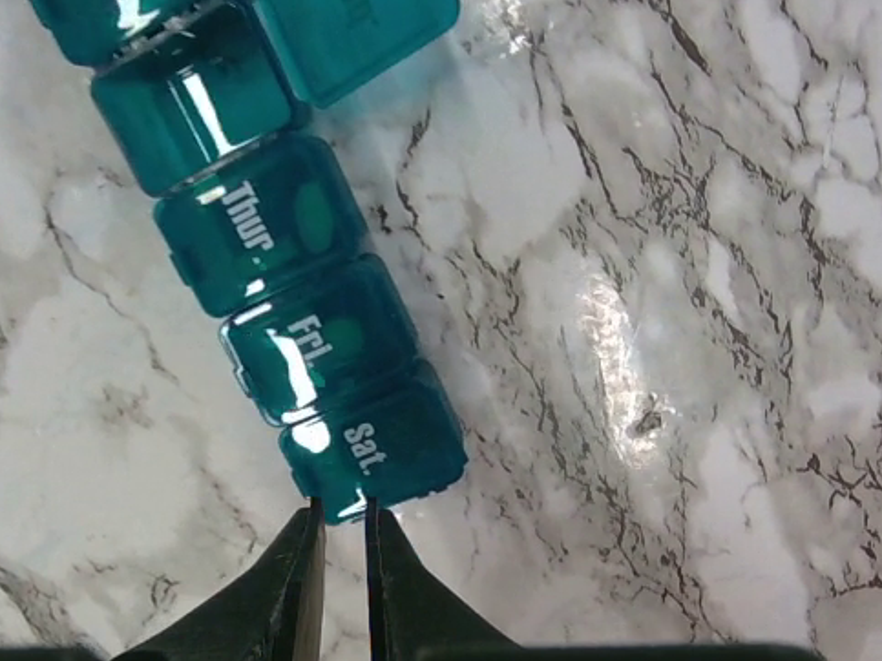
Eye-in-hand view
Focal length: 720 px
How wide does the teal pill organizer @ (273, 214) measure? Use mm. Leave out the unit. 27
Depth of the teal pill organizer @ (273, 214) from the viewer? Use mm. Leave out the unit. 150
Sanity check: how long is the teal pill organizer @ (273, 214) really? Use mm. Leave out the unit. 42
